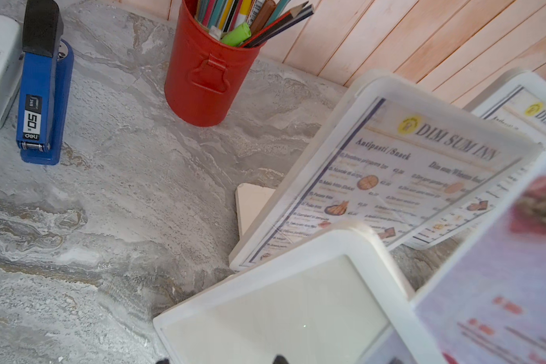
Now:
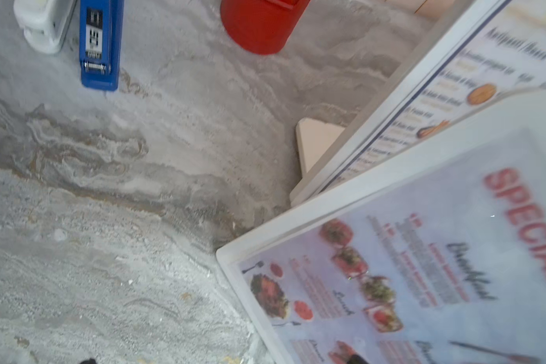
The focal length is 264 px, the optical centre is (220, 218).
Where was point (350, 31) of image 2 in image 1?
[285, 104]
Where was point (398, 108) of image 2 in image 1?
[302, 192]
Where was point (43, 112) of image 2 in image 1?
out of view
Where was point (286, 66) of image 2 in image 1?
[226, 136]
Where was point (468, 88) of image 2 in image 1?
[356, 178]
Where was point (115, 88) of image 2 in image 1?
[56, 162]
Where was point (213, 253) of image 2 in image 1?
[151, 320]
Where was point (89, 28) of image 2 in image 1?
[27, 112]
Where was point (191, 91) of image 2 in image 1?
[133, 162]
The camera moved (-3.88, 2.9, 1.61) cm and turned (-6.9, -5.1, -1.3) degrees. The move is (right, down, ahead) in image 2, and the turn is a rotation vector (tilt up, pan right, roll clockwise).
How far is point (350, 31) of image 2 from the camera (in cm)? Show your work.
In image 1: (285, 104)
Lens distortion: small, but non-square pixels can throw off triangulation
Depth by eye ≈ 36.9 cm
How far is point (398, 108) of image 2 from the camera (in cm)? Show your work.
In image 1: (302, 192)
Lens distortion: small, but non-square pixels can throw off triangulation
Depth by eye ≈ 18.2 cm
